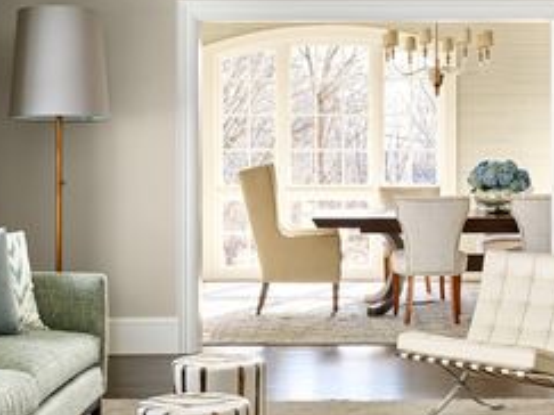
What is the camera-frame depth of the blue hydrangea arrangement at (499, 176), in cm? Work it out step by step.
Edges: (466, 179), (531, 179)
Physical size across the line of sight: about 41.6 cm
Size in pixels = 531 - 466 = 65 px
Focal length: about 1240 px
Depth = focal length * physical size / size in pixels = 1240 * 41.6 / 65 = 793.6 cm
